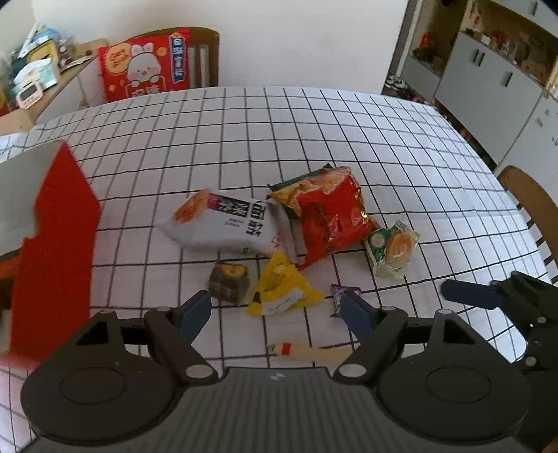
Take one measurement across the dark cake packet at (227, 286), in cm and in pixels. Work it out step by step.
Actual size ~ 3.3 cm
Edges: (224, 301), (234, 263)
Size in the image = sqrt((234 - 224)**2 + (301 - 263)**2) = 39 px
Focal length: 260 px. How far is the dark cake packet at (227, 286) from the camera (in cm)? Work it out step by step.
Distance = focal length * actual size / size in the image = 260 * 3.3 / 39 = 22.0 cm
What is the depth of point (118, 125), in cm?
36.4
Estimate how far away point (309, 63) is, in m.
0.959
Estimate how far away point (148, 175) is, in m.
0.303
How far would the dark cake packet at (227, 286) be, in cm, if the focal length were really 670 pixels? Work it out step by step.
Distance = focal length * actual size / size in the image = 670 * 3.3 / 39 = 56.7 cm
